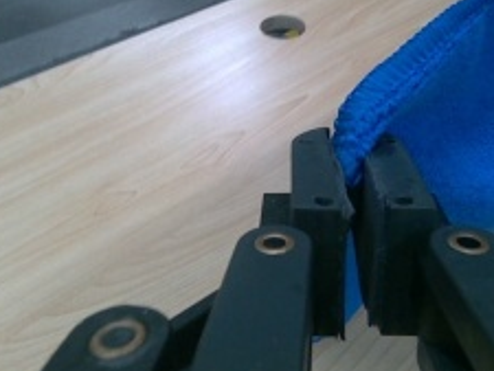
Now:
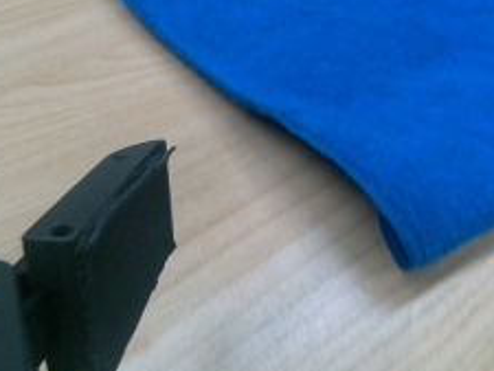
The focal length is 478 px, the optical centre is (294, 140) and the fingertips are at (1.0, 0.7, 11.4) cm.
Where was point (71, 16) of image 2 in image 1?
[71, 246]
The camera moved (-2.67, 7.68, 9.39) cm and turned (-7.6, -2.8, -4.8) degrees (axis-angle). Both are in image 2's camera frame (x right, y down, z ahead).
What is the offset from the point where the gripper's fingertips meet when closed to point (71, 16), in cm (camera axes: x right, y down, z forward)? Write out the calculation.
Same point in image 1: (71, 246)
Lens distortion: small
Corrected for the turn = (71, 246) rotated by (7.6, 2.8, 4.8) degrees = (97, 162)
Parallax in y = 162 - 16 = 146 px
Pixels from centre = 162 - 140 = 22 px
Depth = (focal length × move down - pixels from centre × move ahead) / parallax = (478 × 7.68 - 22 × 9.39) / 146 = (3671.04 - 206.58) / 146 = 3464.46 / 146 = 23.7 cm
Right of the camera ≈ -11.2 cm
Down from the camera ≈ -6.2 cm
From the fingertips = (right, down, depth) - fingertips = (-11.2, -6.2, 23.7) - (1.0, 0.7, 11.4) = (-12.2, -6.9, 12.3) cm
Between the fingers? no
